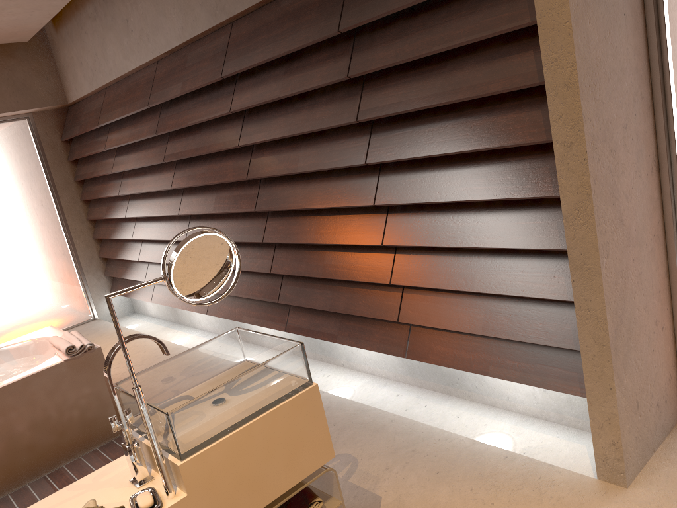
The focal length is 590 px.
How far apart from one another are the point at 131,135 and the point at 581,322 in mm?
3555

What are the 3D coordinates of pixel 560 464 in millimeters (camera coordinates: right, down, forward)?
(847, 802, 2232)

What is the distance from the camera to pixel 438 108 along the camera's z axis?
2.35 metres

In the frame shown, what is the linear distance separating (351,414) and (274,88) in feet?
5.42

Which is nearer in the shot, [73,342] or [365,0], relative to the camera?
[365,0]

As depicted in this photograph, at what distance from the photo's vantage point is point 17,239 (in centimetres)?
526

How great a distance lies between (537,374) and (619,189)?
827 mm

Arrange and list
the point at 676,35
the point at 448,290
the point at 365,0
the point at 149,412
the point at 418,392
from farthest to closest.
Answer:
1. the point at 418,392
2. the point at 448,290
3. the point at 365,0
4. the point at 676,35
5. the point at 149,412

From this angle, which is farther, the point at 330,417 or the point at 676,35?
the point at 330,417

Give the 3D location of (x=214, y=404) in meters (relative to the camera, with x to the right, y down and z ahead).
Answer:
(-0.30, 0.36, 1.40)

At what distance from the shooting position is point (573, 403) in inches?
94.7

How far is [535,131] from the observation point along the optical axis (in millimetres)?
1985

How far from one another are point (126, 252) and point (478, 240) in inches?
148

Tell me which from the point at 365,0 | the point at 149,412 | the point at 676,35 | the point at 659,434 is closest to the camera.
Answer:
the point at 149,412

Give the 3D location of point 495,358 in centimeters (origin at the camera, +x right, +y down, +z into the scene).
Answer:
(66, 44, 245)

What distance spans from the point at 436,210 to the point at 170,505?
5.24 ft

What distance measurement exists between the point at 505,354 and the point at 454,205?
25.6 inches

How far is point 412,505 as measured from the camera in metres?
2.09

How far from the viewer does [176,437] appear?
4.40 feet

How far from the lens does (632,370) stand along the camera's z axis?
1932mm

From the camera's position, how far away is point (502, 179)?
2.16 meters

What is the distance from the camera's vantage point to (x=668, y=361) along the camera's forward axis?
2.14 m

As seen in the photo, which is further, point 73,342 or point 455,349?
point 73,342
